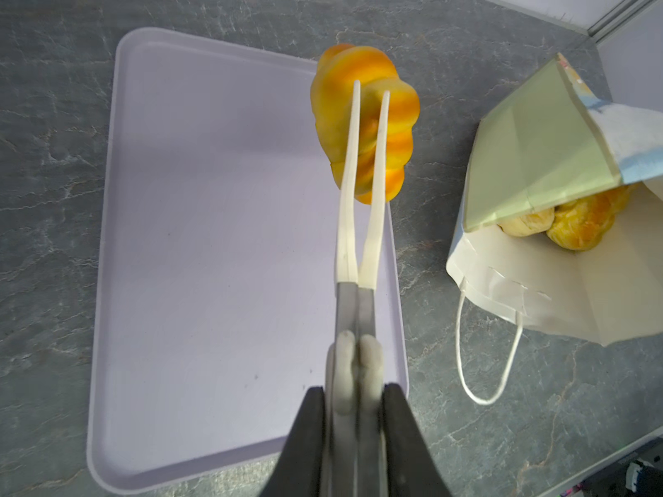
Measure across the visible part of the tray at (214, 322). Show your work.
True size: about 38.7 cm
Edge pixels: (204, 473), (232, 44)
Apparent size = sqrt((232 - 204)^2 + (473 - 44)^2) = 430 px
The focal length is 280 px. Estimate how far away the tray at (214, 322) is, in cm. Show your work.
Distance = focal length * true size / apparent size = 280 * 38.7 / 430 = 25.2 cm
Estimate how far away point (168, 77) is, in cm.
28.0
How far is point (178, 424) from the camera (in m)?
0.232
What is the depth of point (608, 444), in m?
0.394
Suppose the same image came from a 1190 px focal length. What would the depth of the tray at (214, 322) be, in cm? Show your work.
Distance = focal length * true size / apparent size = 1190 * 38.7 / 430 = 107.1 cm
